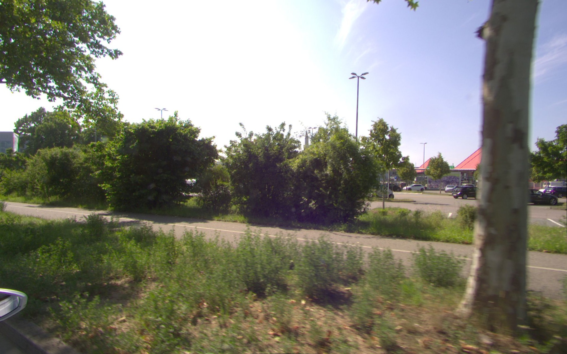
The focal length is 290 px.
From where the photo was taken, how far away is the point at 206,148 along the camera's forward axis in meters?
17.7

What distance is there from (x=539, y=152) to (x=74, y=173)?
25895mm

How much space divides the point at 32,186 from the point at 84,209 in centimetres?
1424

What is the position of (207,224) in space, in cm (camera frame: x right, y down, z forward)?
(-286, 151, 1089)

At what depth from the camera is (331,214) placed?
33.0 ft

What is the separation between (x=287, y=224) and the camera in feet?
34.3

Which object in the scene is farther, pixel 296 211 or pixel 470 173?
pixel 470 173

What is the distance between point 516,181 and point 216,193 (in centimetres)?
1338

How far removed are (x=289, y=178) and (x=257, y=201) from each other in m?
1.83

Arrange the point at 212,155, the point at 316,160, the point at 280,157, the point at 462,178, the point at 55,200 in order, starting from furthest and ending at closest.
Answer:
the point at 462,178, the point at 55,200, the point at 212,155, the point at 280,157, the point at 316,160

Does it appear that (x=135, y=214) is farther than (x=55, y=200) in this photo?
No

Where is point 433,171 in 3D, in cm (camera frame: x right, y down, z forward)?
(2304, -160, 4453)

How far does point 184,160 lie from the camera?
1562 centimetres

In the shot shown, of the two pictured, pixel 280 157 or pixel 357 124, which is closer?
pixel 280 157

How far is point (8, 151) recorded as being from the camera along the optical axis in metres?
53.7

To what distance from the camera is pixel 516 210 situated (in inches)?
93.3

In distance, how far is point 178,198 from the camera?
16.4 meters

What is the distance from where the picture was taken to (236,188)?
12.9 m

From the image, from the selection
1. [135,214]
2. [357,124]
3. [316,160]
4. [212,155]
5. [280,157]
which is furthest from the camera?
[357,124]

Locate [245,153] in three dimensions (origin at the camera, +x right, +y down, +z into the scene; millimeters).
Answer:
(-1654, -1199, 12374)

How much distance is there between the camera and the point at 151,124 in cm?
1493

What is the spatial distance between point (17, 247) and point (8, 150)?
66.9 meters

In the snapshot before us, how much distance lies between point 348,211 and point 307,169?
7.07ft
